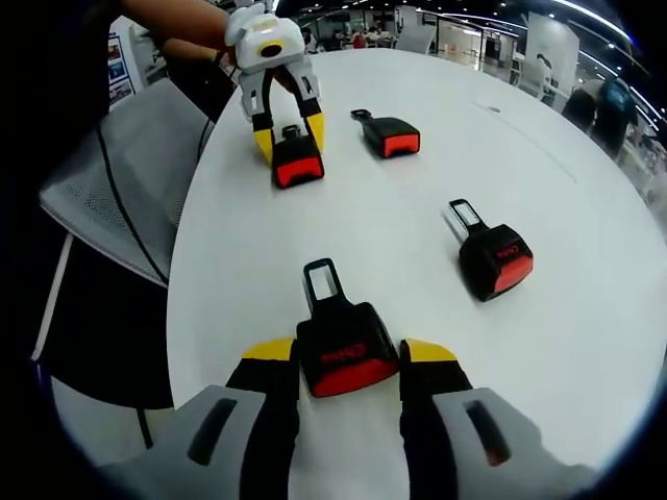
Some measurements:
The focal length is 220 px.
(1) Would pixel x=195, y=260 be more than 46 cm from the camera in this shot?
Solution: No.
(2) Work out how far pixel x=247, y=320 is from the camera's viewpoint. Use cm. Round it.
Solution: 15 cm.
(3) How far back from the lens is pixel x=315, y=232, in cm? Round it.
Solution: 19 cm.
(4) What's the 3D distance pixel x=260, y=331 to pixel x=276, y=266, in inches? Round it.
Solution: 2 in.
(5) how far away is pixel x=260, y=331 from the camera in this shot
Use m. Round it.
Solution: 0.15 m.
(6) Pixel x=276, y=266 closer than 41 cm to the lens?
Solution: Yes.
